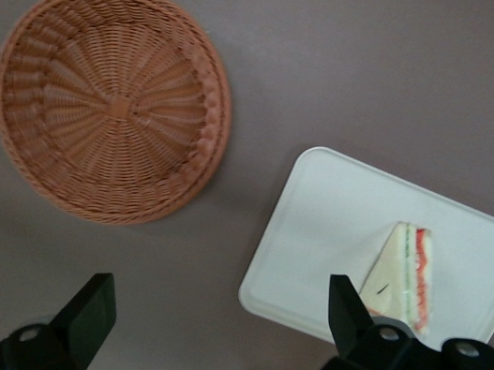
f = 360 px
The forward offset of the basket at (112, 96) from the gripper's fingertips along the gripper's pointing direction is 33.2 centimeters.
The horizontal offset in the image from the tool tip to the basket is 16.8 centimeters left.
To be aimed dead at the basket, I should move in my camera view up.
